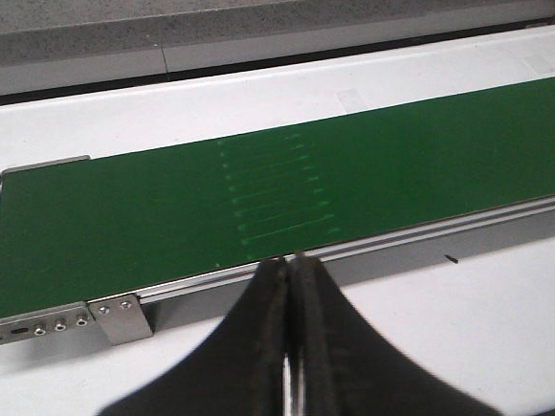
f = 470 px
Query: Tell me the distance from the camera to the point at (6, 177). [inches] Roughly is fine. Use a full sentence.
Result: The camera sees the point at (6, 177) at a depth of 17 inches.
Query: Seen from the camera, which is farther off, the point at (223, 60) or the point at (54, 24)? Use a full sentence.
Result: Comparing how far the point at (223, 60) and the point at (54, 24) are from the camera, the farther is the point at (223, 60).
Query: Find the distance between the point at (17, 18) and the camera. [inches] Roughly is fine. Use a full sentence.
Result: The camera's distance to the point at (17, 18) comes out to 22 inches.
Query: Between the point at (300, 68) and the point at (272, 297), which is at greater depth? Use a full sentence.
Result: In this photo, of the point at (300, 68) and the point at (272, 297), the more distant one is the point at (300, 68).
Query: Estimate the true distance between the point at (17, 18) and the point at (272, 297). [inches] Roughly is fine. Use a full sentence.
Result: The real-world distance between the point at (17, 18) and the point at (272, 297) is approximately 23 inches.
